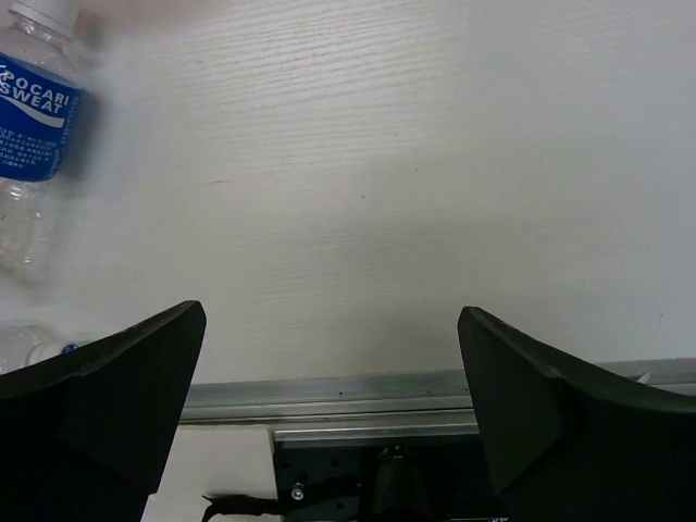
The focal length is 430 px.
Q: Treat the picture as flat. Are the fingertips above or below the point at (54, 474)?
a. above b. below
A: a
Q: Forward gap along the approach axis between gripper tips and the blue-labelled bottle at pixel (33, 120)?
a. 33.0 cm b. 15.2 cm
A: b
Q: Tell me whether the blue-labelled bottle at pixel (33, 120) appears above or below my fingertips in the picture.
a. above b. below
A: a
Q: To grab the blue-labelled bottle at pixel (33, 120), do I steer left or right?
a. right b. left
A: b
